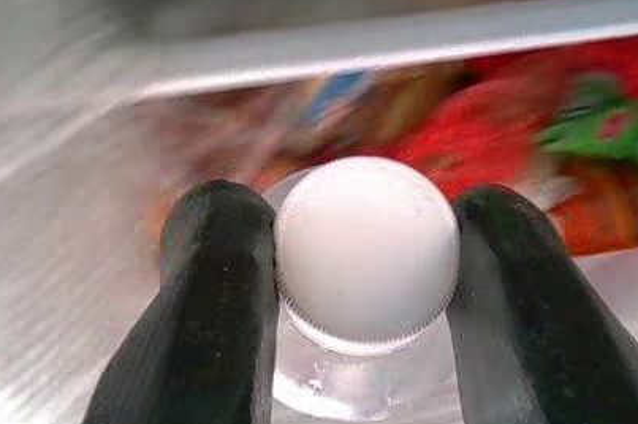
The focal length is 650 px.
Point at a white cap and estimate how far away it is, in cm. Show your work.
Location: (366, 230)
Edge pixels: (367, 157), (367, 355)
Size in pixels = 355 - 157 = 198 px
Physical size ≈ 2.9 cm
Depth = focal length * physical size / size in pixels = 650 * 2.9 / 198 = 9.5 cm
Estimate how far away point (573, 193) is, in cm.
52.3
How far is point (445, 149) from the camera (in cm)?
50.1
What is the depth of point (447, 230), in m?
0.095
